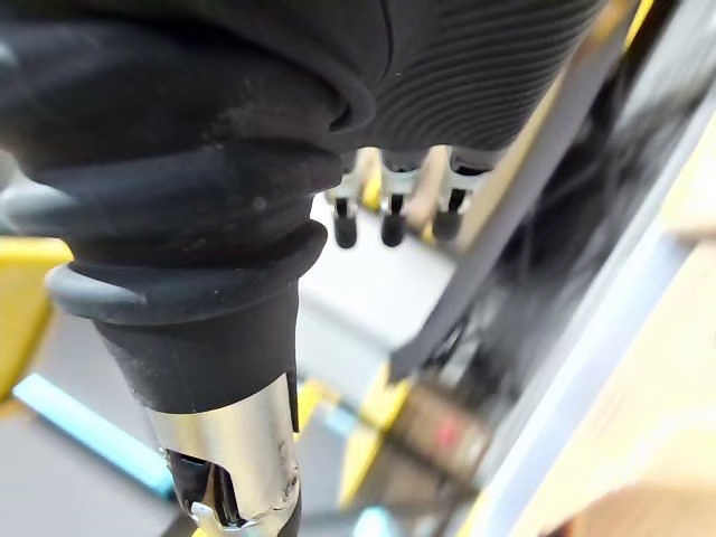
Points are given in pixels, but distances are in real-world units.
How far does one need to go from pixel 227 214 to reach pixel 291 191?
0.49 inches

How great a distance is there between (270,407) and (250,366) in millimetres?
16

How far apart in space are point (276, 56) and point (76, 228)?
0.040 m

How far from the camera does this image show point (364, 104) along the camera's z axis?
0.208ft

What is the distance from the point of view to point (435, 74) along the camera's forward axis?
6.7 centimetres

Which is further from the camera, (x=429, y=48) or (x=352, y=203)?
(x=352, y=203)

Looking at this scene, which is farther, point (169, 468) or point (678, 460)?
point (678, 460)

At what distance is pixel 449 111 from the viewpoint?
77mm

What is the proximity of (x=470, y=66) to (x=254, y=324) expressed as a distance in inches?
2.63

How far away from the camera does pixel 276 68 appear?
0.159 ft

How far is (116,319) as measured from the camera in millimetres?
61

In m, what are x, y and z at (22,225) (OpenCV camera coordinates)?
(-0.054, -0.009, 0.056)

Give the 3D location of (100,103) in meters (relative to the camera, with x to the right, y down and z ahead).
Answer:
(-0.031, -0.022, 0.042)

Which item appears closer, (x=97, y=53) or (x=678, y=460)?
(x=97, y=53)

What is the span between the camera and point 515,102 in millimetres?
78

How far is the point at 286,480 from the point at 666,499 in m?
0.192

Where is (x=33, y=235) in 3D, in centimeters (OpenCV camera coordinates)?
(-5.3, -0.8, 5.7)

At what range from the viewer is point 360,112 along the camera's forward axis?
0.064m

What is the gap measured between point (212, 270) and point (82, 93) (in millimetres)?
30

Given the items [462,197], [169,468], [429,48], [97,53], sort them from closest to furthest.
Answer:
[97,53], [429,48], [169,468], [462,197]

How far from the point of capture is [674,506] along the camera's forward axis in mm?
158

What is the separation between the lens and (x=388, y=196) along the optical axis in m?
0.155

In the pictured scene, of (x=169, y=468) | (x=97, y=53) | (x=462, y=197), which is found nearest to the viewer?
(x=97, y=53)
